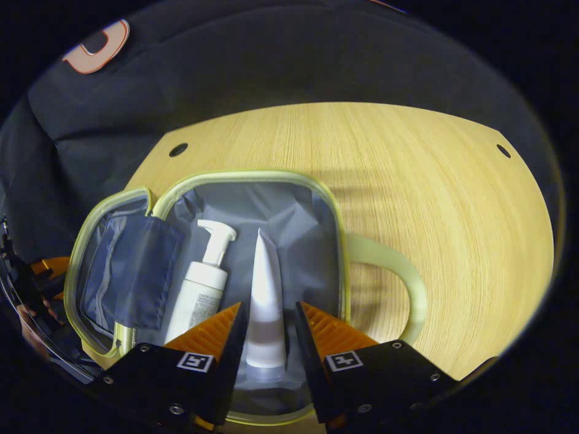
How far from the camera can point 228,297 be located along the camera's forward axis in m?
0.185

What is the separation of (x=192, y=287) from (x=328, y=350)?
0.141 m

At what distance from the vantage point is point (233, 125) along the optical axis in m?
0.378

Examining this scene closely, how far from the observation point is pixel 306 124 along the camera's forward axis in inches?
13.24

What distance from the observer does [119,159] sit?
1.082ft

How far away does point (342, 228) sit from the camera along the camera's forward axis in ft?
0.493

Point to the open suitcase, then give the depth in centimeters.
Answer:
(247, 177), 19.9 centimeters

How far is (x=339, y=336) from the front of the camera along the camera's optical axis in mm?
90

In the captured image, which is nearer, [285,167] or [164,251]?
[164,251]

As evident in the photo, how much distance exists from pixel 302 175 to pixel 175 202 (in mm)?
155

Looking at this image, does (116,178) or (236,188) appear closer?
(236,188)

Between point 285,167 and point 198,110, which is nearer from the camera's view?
point 285,167

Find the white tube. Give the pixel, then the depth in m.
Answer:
[265,302], 0.149 m

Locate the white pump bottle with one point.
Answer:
(201, 286)

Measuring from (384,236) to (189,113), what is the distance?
1.604ft

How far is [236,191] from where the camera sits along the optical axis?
21.7 centimetres

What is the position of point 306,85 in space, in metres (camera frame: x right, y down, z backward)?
(0.045, -0.306, -0.318)

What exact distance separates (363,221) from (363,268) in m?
0.063

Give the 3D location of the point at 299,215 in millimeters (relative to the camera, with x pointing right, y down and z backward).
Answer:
(11, -2, -217)

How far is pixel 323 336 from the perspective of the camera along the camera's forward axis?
3.62 inches
